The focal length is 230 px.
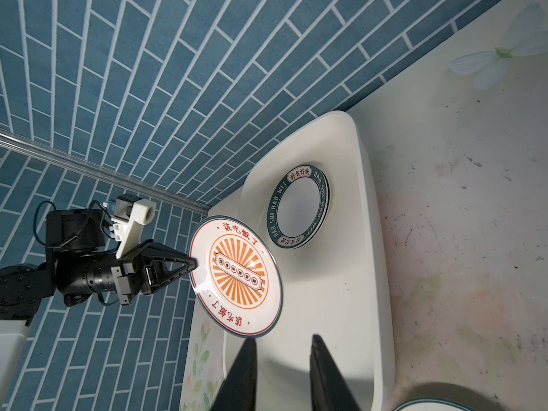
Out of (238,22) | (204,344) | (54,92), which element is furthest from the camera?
(204,344)

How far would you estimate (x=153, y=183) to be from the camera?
0.866 m

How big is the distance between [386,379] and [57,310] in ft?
2.642

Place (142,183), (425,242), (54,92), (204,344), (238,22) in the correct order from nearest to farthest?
(425,242) < (238,22) < (54,92) < (204,344) < (142,183)

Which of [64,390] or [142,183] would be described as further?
[142,183]

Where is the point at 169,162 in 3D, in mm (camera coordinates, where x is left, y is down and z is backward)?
(336, -126, -758)

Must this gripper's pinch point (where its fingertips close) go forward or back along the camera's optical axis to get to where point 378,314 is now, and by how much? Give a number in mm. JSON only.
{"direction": "forward", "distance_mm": 161}

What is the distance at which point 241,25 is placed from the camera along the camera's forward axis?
1.353ft

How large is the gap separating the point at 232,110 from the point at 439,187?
453 mm

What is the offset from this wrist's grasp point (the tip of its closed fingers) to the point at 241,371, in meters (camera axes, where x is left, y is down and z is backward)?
(0.011, -0.004, 0.020)

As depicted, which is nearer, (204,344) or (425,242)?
(425,242)

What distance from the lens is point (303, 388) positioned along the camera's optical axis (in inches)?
14.56

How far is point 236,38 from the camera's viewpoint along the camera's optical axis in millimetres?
430

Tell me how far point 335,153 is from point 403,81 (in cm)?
16.9

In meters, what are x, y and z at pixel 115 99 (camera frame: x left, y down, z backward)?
(0.366, -0.229, -0.554)

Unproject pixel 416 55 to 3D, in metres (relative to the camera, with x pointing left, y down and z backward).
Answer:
(-0.270, -0.263, -0.441)

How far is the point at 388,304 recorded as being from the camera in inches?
11.88

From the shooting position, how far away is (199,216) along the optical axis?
3.220 feet

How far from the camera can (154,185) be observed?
0.876 meters

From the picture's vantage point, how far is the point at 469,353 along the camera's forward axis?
0.828ft

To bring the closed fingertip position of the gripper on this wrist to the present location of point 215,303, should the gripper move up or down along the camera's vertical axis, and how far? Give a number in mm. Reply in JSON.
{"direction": "down", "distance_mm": 91}

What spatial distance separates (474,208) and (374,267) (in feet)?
0.509

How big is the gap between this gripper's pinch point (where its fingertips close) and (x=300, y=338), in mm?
373

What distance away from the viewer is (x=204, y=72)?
1.599 ft

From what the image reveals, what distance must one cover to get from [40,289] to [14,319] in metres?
0.036

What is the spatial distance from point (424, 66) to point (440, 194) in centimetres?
23.2

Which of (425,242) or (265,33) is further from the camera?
(265,33)
